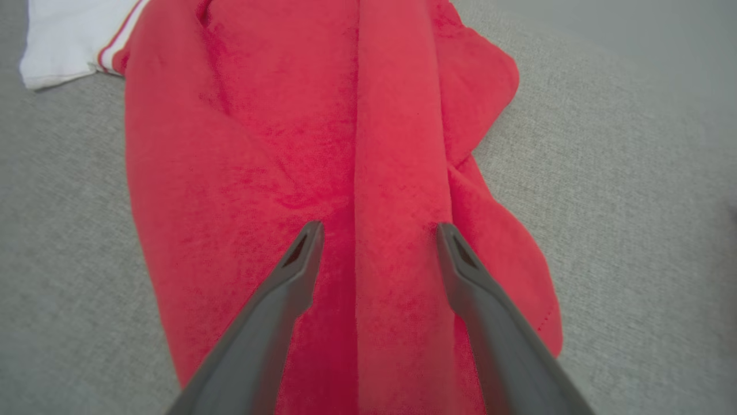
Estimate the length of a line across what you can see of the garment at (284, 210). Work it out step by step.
Real span ≈ 16.5 cm
Opposite edges: (138, 231), (484, 183)
Span in the image = √((484 − 138)² + (231 − 183)²) = 349 px
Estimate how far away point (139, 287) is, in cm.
12.0
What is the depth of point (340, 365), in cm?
11.1
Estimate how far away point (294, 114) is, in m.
0.153
